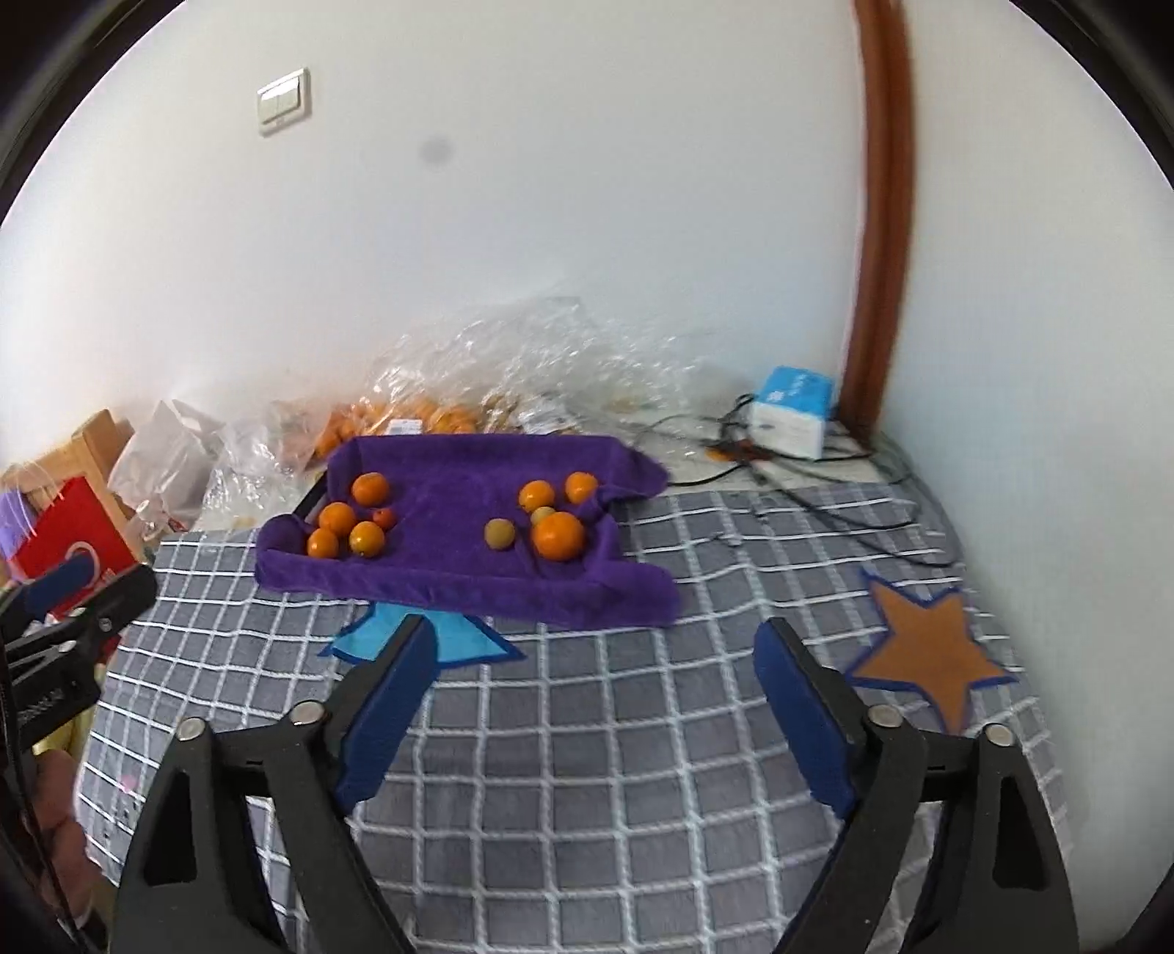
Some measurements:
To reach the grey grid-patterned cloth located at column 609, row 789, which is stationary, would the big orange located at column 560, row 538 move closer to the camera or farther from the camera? closer
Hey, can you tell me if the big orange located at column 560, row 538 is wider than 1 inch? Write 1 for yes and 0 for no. 1
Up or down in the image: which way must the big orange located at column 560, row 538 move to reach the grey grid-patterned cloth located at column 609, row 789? down
